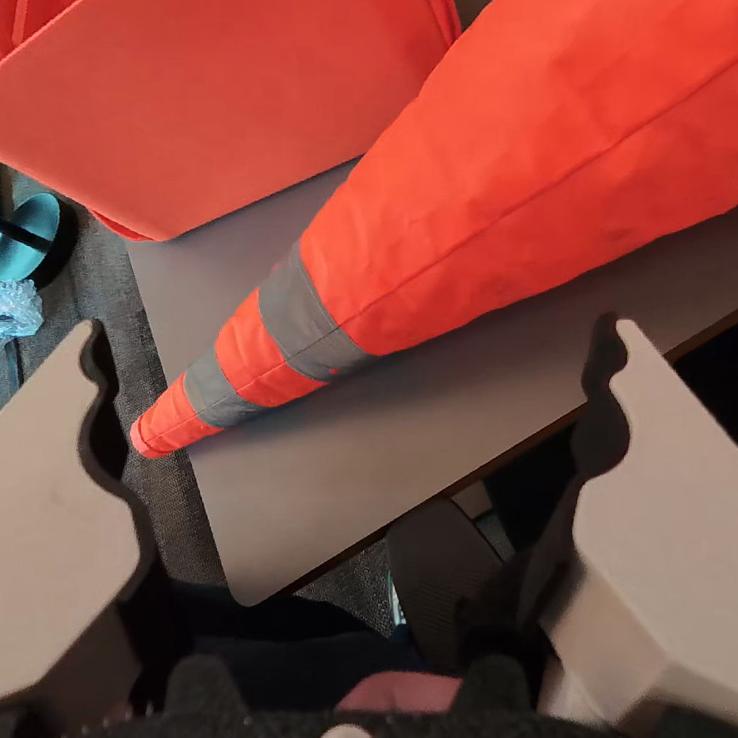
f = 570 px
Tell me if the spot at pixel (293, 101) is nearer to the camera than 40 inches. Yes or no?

yes

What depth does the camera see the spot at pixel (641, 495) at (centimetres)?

8.2 centimetres

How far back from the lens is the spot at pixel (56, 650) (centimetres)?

6.1 centimetres

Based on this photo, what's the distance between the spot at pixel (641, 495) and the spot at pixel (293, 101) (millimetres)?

502 millimetres

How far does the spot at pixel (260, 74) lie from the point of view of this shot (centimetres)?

47.0 centimetres

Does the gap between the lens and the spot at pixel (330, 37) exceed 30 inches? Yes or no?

no

